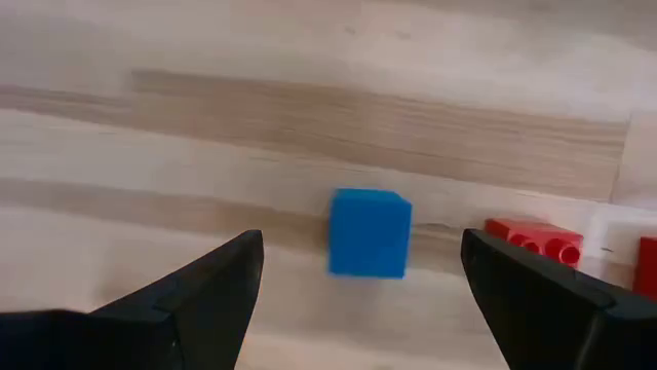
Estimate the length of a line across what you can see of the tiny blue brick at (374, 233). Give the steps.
Physical span ≈ 3.0 cm
Edges: (330, 230), (409, 236)
Span in the image = √((409 - 330)² + (236 - 230)²) = 79 px
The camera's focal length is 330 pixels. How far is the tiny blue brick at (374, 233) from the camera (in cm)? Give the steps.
Distance = focal length · physical span / span in the image = 330 · 3.0 / 79 = 12.5 cm
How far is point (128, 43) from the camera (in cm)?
15.2
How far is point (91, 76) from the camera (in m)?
0.154
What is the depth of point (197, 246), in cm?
16.0
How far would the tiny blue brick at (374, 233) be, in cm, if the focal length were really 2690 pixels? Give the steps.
Distance = focal length · physical span / span in the image = 2690 · 3.0 / 79 = 102.2 cm
